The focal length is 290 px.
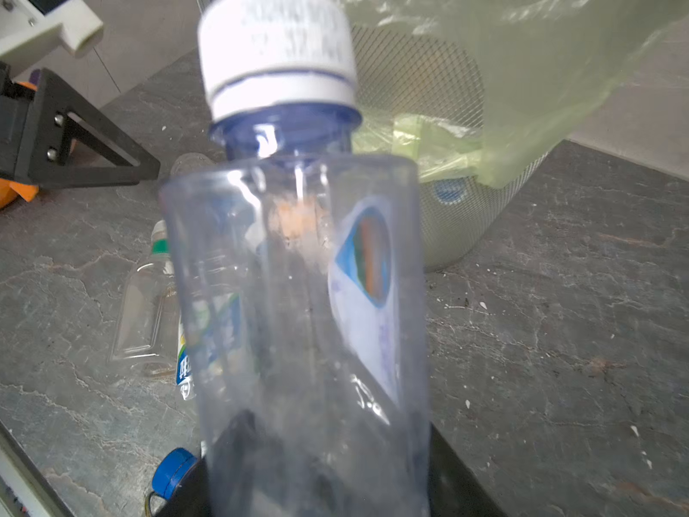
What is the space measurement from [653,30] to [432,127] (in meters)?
0.100

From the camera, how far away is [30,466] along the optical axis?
0.253 m

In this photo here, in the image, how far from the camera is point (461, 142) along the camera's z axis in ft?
0.566

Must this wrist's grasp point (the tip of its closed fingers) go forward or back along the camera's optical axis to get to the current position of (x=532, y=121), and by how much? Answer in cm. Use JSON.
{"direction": "forward", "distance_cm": 6.1}

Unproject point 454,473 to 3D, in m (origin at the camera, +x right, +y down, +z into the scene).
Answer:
(0.025, 0.046, 0.067)

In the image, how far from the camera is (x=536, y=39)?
124 millimetres

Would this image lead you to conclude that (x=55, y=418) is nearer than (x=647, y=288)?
Yes

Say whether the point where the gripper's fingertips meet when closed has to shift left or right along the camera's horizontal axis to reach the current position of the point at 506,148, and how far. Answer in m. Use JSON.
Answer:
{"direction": "right", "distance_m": 0.095}

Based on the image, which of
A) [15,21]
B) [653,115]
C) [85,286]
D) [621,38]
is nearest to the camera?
[621,38]

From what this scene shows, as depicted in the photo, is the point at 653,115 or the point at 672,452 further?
the point at 653,115

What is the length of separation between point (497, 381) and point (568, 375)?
0.243ft

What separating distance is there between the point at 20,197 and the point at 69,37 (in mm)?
352

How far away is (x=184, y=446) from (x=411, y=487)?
0.936 ft

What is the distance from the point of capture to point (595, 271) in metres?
0.367

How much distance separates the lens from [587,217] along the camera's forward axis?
409 millimetres

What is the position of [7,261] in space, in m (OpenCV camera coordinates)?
(-0.438, 0.004, 0.357)

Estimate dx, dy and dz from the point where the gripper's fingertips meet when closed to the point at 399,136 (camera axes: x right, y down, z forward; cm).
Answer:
(4.1, -12.5, 9.6)

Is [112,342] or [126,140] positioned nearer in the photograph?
[126,140]

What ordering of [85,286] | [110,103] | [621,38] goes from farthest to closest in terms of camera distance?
1. [110,103]
2. [85,286]
3. [621,38]

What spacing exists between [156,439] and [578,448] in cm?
39.1

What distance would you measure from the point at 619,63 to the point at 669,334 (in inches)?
12.98

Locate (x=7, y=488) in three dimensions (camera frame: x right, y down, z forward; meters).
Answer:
(-0.301, 0.192, 0.245)

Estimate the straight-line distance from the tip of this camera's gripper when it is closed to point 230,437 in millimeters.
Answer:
46

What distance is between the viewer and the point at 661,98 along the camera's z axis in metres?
0.427

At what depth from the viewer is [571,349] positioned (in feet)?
1.046

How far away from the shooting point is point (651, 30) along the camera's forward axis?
0.140 m

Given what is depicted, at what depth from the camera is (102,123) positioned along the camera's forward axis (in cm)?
19.7
